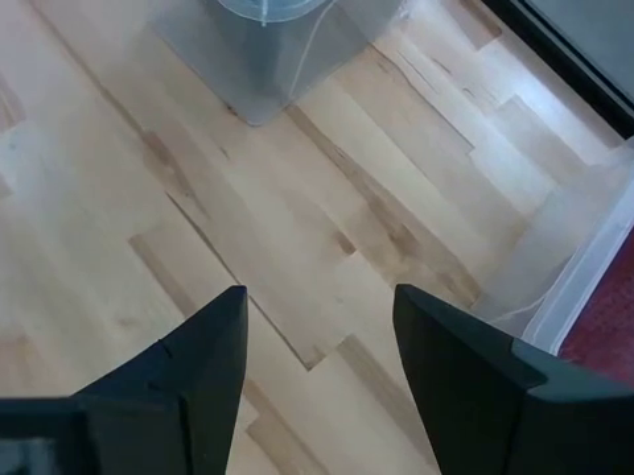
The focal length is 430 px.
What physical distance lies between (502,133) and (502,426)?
15.01 inches

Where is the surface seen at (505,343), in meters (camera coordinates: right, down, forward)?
(0.032, 0.018, 0.075)

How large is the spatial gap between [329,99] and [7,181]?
265 mm

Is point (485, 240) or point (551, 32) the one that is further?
point (551, 32)

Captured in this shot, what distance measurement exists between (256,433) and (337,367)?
0.071 m

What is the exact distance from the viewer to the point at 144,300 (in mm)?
299

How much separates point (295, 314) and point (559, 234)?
235mm

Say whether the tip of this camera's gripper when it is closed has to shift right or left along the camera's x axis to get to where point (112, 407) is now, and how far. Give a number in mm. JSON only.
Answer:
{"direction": "left", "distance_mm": 23}

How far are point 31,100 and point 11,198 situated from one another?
8.5 centimetres

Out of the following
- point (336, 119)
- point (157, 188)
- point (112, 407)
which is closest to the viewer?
point (112, 407)

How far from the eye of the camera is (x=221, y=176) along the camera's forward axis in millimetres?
337

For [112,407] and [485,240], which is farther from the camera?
[485,240]

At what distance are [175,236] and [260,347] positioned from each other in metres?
0.104

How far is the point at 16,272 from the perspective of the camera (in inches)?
11.40

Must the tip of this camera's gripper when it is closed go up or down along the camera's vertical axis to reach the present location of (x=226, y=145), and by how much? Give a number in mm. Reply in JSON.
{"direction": "up", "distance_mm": 93}

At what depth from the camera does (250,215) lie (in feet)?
1.087

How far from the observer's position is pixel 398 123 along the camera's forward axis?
0.382 m

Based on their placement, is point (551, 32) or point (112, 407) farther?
point (551, 32)

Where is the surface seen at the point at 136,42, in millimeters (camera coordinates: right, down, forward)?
(-157, -169, 362)

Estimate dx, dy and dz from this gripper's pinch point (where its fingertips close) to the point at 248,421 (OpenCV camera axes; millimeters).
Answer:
(-50, 106, 177)

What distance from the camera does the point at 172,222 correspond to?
31.9 centimetres

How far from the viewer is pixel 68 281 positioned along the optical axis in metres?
0.294

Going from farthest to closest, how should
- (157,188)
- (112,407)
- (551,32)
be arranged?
(551,32) → (157,188) → (112,407)

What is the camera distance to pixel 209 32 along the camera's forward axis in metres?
0.377

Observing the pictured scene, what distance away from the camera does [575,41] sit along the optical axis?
43.6cm

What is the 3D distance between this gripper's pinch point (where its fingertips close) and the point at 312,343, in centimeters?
20.9

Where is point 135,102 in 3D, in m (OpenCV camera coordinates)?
(-0.150, -0.112, 0.345)
